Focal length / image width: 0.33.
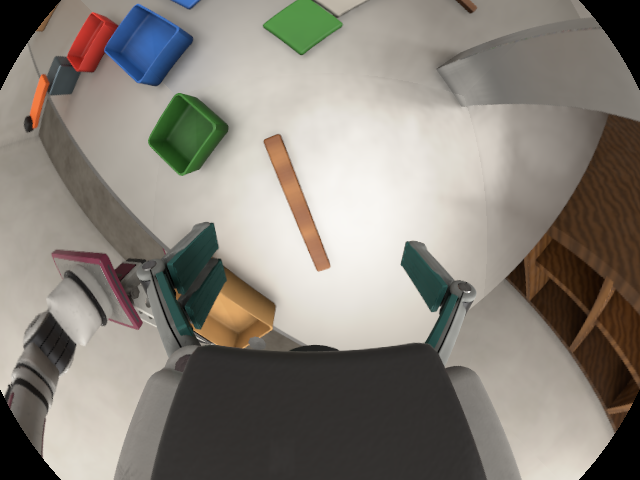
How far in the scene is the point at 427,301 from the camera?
0.100 metres

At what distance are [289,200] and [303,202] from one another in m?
0.016

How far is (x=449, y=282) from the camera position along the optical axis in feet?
0.303

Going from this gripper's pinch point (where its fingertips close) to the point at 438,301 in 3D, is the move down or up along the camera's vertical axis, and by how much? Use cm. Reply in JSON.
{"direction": "down", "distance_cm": 2.2}

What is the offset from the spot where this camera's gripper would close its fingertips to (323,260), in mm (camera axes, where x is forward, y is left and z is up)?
(142, -10, -18)

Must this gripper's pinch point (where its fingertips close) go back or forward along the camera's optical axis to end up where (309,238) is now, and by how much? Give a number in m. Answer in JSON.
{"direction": "forward", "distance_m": 0.127}

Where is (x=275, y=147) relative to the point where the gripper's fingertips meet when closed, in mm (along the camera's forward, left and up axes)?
(77, 42, 107)

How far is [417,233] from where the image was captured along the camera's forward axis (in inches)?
10.84

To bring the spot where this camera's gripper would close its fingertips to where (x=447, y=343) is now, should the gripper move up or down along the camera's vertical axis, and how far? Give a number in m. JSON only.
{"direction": "down", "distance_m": 0.030}

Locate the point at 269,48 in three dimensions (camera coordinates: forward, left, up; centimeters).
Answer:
(16.4, 5.6, 21.3)

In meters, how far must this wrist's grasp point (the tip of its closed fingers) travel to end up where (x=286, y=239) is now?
0.145

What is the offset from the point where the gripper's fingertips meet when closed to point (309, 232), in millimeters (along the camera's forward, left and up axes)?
(123, 8, 18)

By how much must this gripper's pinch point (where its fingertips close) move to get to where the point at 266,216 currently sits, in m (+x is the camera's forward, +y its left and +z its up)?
(0.124, 0.061, 0.038)

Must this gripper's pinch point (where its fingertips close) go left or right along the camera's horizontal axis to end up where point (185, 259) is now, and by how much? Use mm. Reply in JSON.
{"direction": "left", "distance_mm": 59}

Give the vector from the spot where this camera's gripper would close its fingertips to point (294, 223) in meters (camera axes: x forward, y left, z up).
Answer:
(0.130, 0.027, 0.029)

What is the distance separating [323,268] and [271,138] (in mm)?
173

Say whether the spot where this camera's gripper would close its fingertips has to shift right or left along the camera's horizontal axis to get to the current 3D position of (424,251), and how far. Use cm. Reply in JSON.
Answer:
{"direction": "right", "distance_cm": 6.8}

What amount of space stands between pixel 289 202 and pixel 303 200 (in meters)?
0.016

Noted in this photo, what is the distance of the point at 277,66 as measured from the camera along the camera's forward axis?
0.176 metres

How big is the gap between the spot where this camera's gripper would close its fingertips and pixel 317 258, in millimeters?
141
